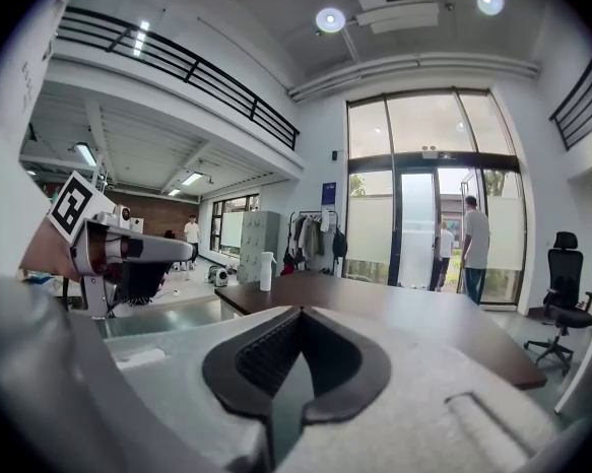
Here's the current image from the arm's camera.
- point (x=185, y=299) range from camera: 2303 mm
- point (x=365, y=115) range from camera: 2619 mm
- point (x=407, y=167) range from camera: 2183 mm
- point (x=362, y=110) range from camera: 2655 mm
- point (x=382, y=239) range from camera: 2513 mm
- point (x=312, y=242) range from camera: 2490 mm
